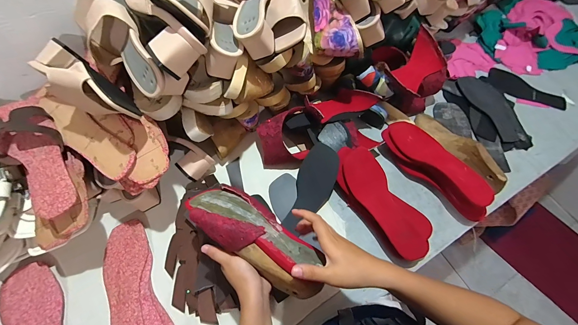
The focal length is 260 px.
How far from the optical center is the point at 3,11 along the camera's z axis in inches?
16.24

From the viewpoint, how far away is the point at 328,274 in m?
0.326

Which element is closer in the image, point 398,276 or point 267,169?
point 398,276

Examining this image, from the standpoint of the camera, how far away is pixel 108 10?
399mm

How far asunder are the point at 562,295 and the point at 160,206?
1815 millimetres

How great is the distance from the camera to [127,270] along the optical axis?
0.510 meters

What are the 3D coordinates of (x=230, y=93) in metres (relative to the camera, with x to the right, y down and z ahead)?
(-0.103, -0.121, 0.459)

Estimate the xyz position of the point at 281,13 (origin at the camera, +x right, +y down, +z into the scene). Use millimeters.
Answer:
(-13, -266, 463)

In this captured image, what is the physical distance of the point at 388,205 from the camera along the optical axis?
51.9 cm

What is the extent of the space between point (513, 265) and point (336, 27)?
1.461 m

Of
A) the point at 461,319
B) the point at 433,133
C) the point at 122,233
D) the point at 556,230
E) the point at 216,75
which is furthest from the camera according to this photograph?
the point at 556,230

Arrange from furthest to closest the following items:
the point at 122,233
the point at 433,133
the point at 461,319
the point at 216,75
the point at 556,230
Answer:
the point at 556,230 > the point at 433,133 > the point at 122,233 > the point at 216,75 > the point at 461,319

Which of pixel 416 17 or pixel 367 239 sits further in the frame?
pixel 416 17

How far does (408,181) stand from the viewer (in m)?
0.610

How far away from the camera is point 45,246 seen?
43.9cm

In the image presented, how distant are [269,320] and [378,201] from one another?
297 millimetres

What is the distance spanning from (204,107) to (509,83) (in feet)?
2.727

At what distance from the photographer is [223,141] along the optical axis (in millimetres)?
587

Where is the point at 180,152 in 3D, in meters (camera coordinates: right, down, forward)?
(-0.262, -0.025, 0.628)

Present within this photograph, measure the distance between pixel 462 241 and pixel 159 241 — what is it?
134.7cm

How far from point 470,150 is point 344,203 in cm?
29.2

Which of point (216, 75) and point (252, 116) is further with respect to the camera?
point (252, 116)

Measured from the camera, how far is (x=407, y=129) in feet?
1.952
